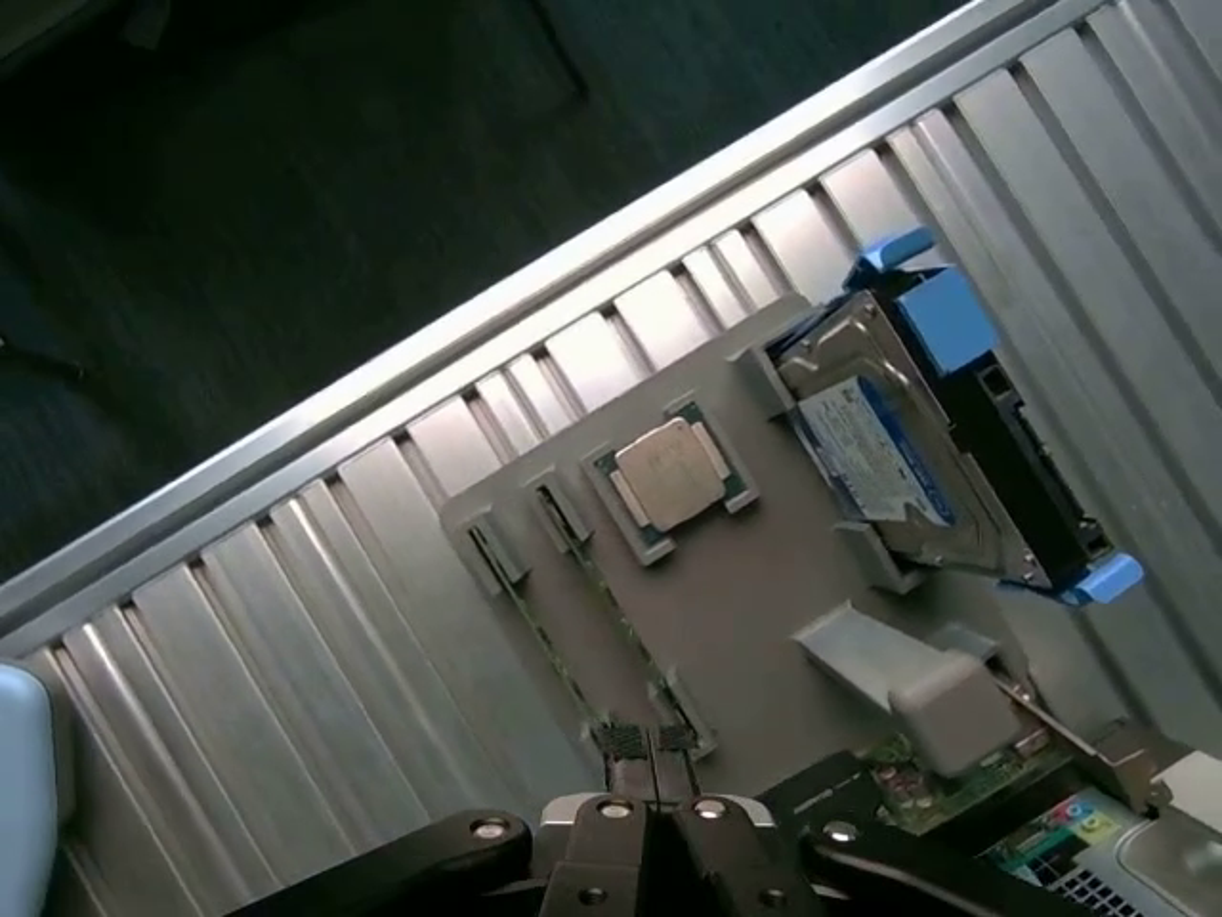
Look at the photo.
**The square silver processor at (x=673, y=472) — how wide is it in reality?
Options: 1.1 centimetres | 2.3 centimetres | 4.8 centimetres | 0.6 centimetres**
4.8 centimetres

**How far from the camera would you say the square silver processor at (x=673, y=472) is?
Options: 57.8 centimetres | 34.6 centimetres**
34.6 centimetres

